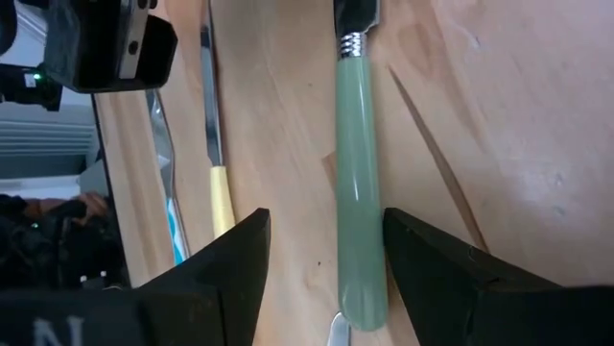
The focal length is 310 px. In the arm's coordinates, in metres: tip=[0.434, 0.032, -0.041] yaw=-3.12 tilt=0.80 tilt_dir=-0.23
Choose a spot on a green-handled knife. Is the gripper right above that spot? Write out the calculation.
Green-handled knife: pixel (358, 183)
Where the gripper would land: (338, 221)
Offset right in the image: about 0.006 m
Offset up in the image: about 0.015 m
Image right, in the arm's axes = (cos(yaw), sin(yaw)) = (cos(-3.12), sin(-3.12)) = (-1.000, -0.022)
Image up, in the arm's axes = (-sin(yaw), cos(yaw)) = (0.022, -1.000)
Move = offset right * image right + offset up * image up = 0.006 * (-1.000, -0.022) + 0.015 * (0.022, -1.000) = (-0.006, -0.015) m
New position = tip + move = (0.434, 0.032) + (-0.006, -0.015) = (0.428, 0.017) m
Distance to move = sqrt((-0.006)^2 + (-0.015)^2) = 0.016 m
Lined up (within 0.02 m)? 0.016 < 0.02, so yes
